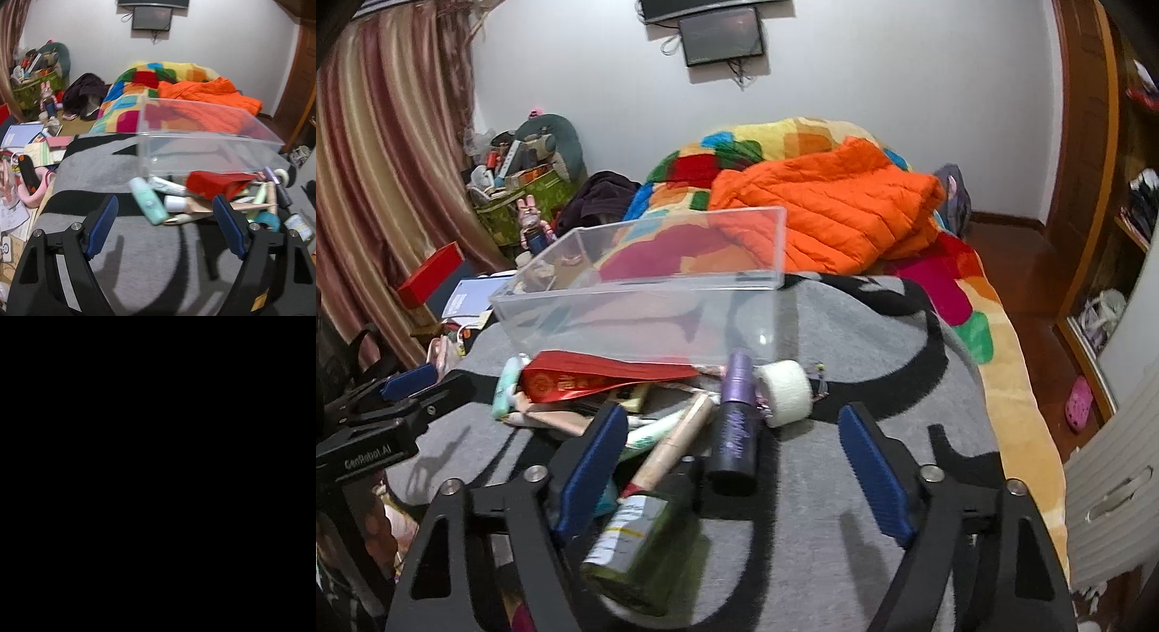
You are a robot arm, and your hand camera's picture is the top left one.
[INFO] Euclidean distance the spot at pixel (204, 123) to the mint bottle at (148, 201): 247 mm
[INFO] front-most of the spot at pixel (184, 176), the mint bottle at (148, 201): the mint bottle at (148, 201)
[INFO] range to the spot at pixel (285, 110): 1590 mm
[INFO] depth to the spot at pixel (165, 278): 115 mm
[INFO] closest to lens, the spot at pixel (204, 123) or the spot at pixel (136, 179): the spot at pixel (136, 179)
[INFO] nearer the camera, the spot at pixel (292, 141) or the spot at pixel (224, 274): the spot at pixel (224, 274)
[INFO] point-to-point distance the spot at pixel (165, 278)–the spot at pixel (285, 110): 2595 mm
